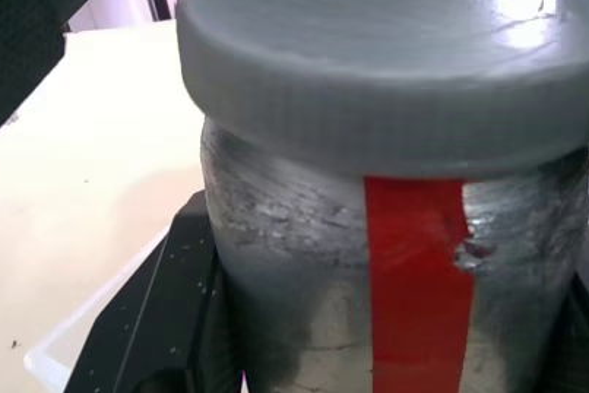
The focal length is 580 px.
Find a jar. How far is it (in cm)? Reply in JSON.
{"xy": [401, 349], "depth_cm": 6.1}
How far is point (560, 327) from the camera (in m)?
0.07
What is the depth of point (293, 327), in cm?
6.4
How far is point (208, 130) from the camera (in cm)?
6.5
